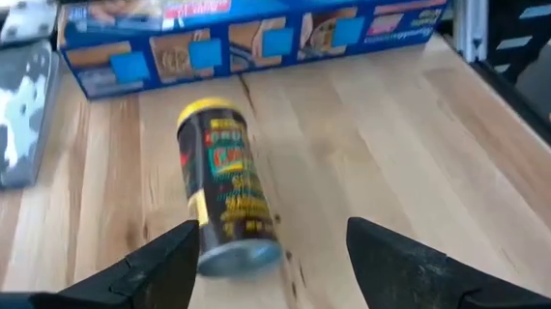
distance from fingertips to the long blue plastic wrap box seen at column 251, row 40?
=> That's about 217 millimetres.
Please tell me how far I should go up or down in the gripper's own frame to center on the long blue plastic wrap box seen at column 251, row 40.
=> Move the gripper 74 millimetres up.
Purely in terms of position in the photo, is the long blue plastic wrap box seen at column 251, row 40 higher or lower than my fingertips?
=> In the photo, the long blue plastic wrap box seen at column 251, row 40 appears higher than the fingertips.
